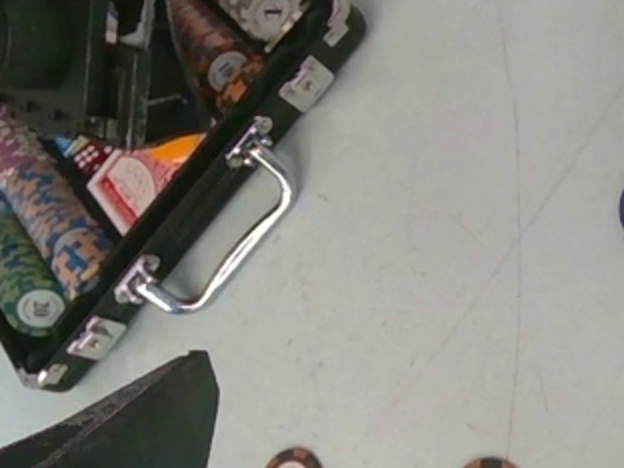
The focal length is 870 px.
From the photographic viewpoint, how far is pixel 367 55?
0.513 metres

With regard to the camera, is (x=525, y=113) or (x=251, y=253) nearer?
(x=525, y=113)

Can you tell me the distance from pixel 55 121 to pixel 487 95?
21.9cm

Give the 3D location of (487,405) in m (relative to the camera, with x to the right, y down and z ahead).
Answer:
(0.084, 0.082, 0.404)

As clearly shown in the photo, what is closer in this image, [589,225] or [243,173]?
[589,225]

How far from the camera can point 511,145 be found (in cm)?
44.0

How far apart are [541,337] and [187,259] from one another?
23.5 centimetres

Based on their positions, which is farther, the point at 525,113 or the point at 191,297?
the point at 191,297

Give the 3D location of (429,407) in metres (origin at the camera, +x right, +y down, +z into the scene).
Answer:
(0.059, 0.086, 0.422)

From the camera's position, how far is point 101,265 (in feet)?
1.721

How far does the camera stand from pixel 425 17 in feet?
1.632

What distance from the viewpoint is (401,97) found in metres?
0.489

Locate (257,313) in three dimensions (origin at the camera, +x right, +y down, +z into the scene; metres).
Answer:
(-0.029, 0.046, 0.503)

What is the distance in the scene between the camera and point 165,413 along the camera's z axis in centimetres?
12.7

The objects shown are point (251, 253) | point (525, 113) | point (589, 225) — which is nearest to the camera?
point (589, 225)

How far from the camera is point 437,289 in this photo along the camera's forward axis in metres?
0.440

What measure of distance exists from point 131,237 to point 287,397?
0.431 ft

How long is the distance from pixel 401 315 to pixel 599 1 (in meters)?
0.193

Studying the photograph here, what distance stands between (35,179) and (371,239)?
236 millimetres

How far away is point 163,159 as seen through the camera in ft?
1.791

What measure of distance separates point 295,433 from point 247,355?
0.188 feet

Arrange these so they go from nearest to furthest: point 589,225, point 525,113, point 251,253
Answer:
1. point 589,225
2. point 525,113
3. point 251,253

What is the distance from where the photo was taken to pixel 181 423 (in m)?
0.134
